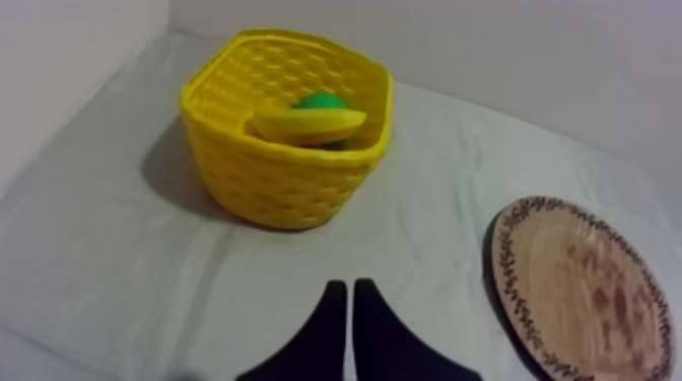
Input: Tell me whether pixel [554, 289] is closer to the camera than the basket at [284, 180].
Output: no
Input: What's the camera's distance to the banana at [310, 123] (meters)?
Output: 0.400 meters
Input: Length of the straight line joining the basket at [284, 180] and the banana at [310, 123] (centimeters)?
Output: 8.9 centimeters
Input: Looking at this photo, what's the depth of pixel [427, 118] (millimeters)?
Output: 620 millimeters
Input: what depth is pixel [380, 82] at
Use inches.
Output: 17.5 inches
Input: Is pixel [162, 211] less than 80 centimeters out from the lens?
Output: yes
